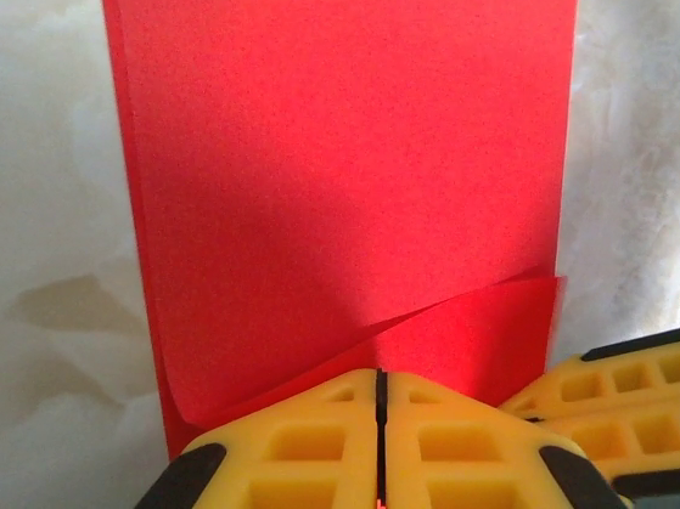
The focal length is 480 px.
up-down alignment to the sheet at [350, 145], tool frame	4.7 cm up
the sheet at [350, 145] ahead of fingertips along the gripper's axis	1.4 cm
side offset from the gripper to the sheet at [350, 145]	0.6 cm to the left
